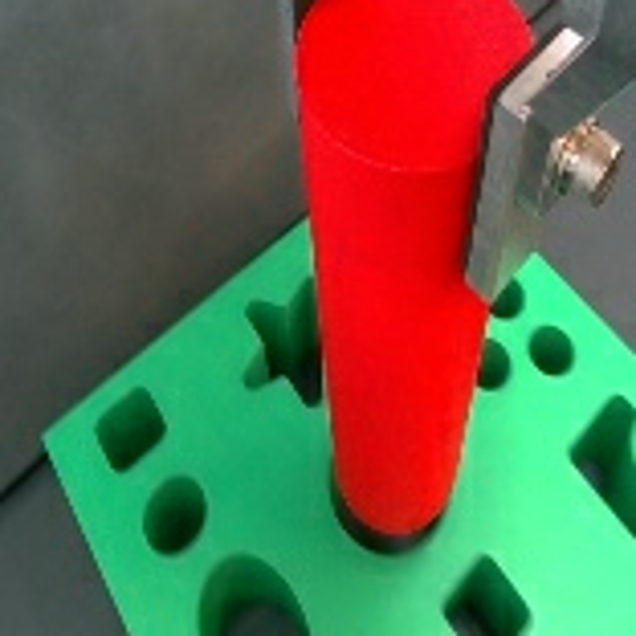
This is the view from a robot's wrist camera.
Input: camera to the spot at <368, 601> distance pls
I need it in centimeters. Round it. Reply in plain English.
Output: 25 centimeters, roughly.
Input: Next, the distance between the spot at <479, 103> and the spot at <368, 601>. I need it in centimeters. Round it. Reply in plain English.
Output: Somewhere around 17 centimeters.
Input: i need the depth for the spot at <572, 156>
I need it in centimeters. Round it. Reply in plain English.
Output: About 11 centimeters from the camera.
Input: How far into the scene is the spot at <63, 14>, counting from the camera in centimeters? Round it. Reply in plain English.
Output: The depth is 33 centimeters.
